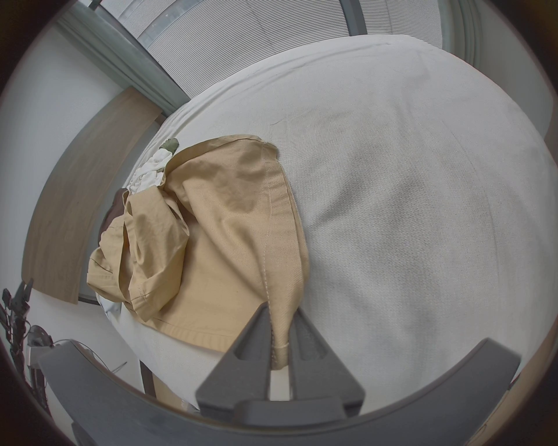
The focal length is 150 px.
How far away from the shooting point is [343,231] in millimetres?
124

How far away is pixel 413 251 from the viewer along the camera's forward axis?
0.09m

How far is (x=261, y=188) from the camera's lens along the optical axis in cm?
14.8

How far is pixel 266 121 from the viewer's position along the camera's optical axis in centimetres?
24.6

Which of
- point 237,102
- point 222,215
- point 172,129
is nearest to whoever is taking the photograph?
point 222,215

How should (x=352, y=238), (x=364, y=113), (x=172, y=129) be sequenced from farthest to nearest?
(x=172, y=129)
(x=364, y=113)
(x=352, y=238)

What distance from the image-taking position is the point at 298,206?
15.3 centimetres

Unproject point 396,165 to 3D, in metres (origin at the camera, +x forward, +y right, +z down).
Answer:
(0.121, 0.118, -0.058)

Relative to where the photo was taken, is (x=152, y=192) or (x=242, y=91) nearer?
(x=152, y=192)

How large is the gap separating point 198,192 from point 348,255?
164 mm

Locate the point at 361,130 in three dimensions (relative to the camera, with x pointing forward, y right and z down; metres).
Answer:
(0.154, 0.104, -0.116)

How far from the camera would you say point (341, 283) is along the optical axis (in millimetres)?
111

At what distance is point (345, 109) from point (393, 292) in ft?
0.80

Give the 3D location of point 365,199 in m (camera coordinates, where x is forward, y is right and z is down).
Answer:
(0.125, 0.079, -0.022)

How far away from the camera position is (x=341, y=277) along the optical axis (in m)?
0.11

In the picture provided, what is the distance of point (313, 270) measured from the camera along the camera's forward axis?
0.12m

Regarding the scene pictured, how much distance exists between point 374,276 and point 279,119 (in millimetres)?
268

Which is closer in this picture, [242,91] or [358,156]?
[358,156]

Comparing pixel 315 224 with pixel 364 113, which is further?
pixel 364 113

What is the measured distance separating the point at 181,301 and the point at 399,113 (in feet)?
1.25

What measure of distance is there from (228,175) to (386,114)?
22.1 cm

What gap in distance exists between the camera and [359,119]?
163 mm

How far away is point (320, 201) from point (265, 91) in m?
0.37
